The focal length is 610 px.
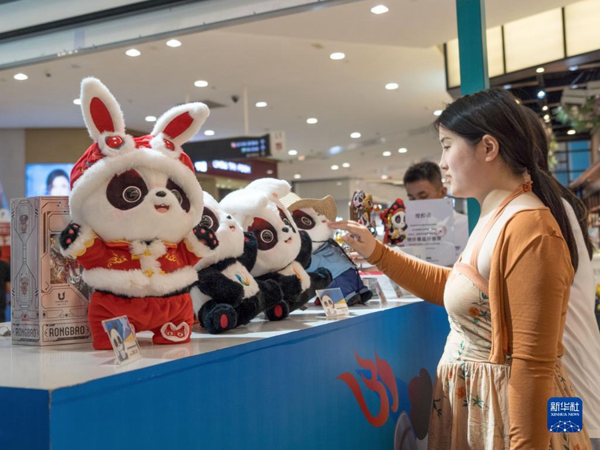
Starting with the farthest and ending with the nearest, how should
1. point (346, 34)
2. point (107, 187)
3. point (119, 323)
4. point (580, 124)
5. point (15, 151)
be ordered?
point (15, 151), point (580, 124), point (346, 34), point (107, 187), point (119, 323)

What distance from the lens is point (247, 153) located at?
8570 mm

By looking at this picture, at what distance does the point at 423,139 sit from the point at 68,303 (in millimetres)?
11067

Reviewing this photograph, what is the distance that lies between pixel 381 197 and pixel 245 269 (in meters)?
2.98

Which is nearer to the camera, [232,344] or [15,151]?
[232,344]

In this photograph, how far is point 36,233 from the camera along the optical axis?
1.32 meters

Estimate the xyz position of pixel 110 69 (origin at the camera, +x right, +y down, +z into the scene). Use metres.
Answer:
(-2.05, -1.69, 6.60)

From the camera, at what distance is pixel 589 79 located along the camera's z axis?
649 cm

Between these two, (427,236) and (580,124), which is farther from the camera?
(580,124)

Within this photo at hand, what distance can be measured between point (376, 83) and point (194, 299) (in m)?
6.74

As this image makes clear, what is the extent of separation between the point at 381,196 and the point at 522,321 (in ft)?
11.6

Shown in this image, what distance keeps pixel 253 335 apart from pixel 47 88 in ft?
22.7

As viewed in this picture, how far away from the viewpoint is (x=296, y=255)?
1.73m

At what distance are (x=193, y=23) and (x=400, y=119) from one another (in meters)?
7.99

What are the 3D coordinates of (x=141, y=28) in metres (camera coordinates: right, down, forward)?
(-0.68, -0.84, 2.59)

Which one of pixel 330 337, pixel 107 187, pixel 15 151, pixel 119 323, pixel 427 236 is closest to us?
pixel 119 323

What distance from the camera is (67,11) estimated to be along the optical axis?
2.63 m

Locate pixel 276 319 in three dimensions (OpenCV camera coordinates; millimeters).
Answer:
(-63, 248, 1611)

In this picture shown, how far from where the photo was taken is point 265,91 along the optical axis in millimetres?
7883

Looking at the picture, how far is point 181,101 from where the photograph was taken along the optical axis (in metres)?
8.31

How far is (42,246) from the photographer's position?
1312 mm

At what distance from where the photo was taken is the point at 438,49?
662cm

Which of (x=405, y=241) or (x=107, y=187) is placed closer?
(x=107, y=187)
